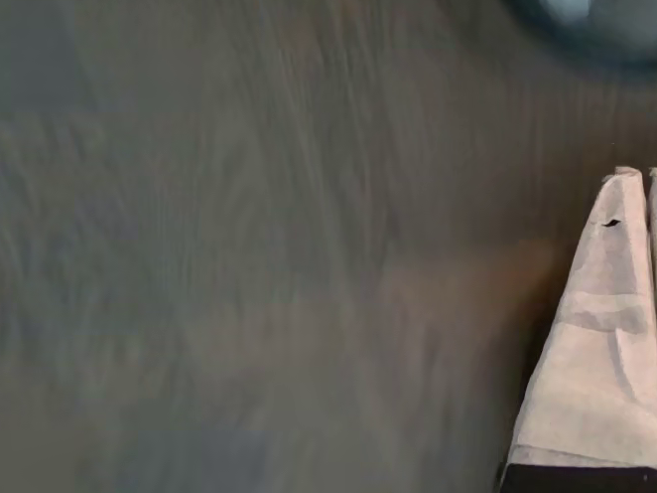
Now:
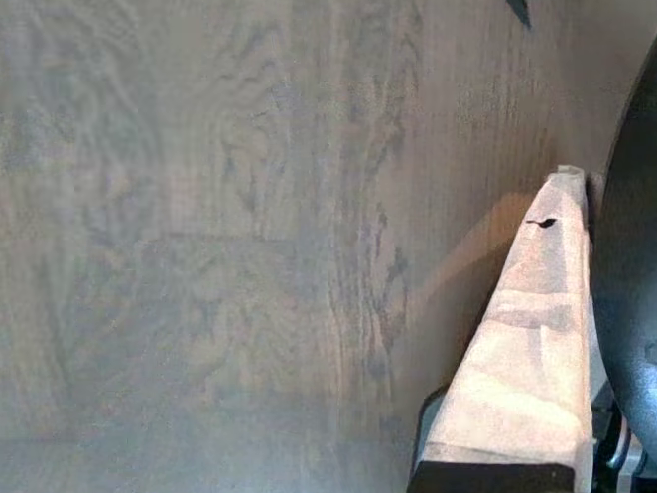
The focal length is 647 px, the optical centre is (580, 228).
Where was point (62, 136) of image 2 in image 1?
[71, 324]
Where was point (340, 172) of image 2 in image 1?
[349, 275]
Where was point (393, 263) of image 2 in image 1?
[428, 345]
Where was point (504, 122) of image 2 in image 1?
[492, 178]
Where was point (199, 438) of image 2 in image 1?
out of view
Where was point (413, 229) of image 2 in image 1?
[435, 309]
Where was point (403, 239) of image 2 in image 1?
[428, 322]
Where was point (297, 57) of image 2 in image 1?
[275, 177]
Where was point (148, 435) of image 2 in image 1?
out of view
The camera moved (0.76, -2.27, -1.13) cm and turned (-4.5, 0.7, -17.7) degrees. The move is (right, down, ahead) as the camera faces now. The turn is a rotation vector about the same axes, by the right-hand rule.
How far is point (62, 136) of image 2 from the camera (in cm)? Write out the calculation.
Same point in image 1: (71, 324)
Lens distortion: small
Without the rotation = (71, 324) rotated by (4.5, -0.7, 17.7) degrees = (60, 112)
Disparity in y = 112 - 136 = -24 px
Pixels from centre = 112 - 228 = -116 px
Depth = (focal length · move down - pixels from centre · move ahead) / disparity = (647 · (-2.27) - (-116) · (-1.13)) / (-24) = (-1468.69 - 131.08) / (-24) = -1599.77 / (-24) = 66.7 cm
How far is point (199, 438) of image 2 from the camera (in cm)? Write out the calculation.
Same point in image 1: out of view, so can't triangulate
Depth ≈ 83.0 cm
